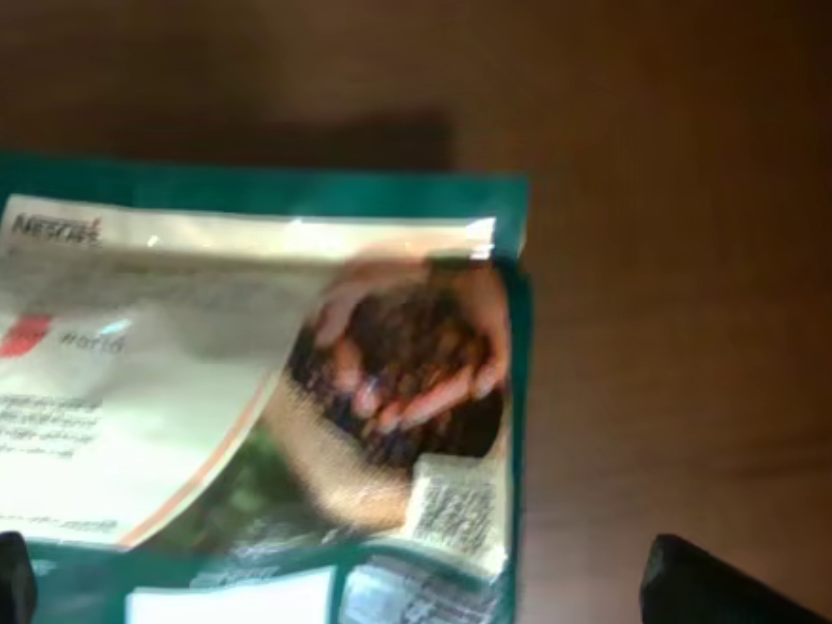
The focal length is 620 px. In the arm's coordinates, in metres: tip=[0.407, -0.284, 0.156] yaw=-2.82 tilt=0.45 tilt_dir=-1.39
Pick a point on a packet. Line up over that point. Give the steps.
Packet: at (224, 340)
Where the gripper would land: (315, 431)
Gap right in the picture ≈ -0.031 m
Gap up in the picture ≈ 0.037 m
Picture right, in the arm's axes = (cos(yaw), sin(yaw)) = (cos(-2.82), sin(-2.82)) = (-0.949, -0.316)
Picture up, in the arm's axes = (-sin(yaw), cos(yaw)) = (0.316, -0.949)
Move = gap right × picture right + gap up × picture up = -0.031 × (-0.949, -0.316) + 0.037 × (0.316, -0.949) = (0.041, -0.025) m
Target = tip + move = (0.407, -0.284) + (0.041, -0.025) = (0.448, -0.309) m
Distance to move = √(0.041² + (-0.025)²) = 0.048 m
Lined up before the move (within 0.02 m)? 0.048 ≥ 0.02, so no
